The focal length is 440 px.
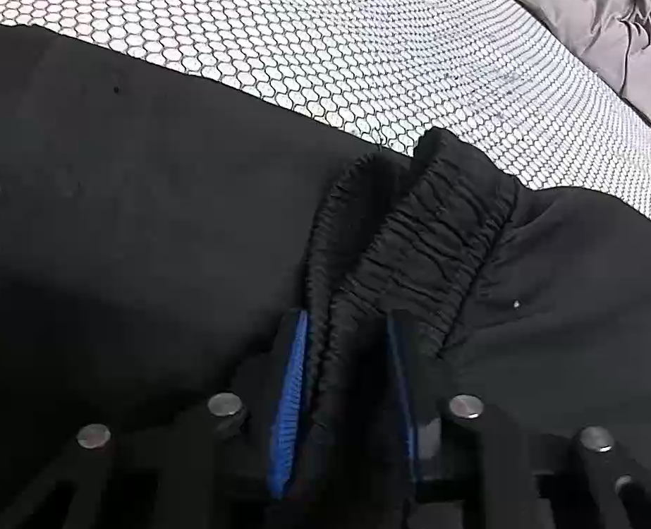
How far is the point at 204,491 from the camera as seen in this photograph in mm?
60

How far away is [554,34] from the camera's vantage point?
483 millimetres

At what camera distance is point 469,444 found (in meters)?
0.071

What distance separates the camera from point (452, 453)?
0.233 ft

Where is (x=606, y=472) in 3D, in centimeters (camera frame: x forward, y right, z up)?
(5.7, 4.6, -3.7)

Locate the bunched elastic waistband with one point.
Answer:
(432, 234)

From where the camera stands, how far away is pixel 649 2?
466mm

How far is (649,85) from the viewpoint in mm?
481

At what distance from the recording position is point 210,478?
0.062 meters

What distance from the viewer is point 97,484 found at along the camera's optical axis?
0.194ft

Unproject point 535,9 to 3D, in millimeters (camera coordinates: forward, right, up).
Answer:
(463, 279, 335)

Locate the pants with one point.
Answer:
(79, 192)
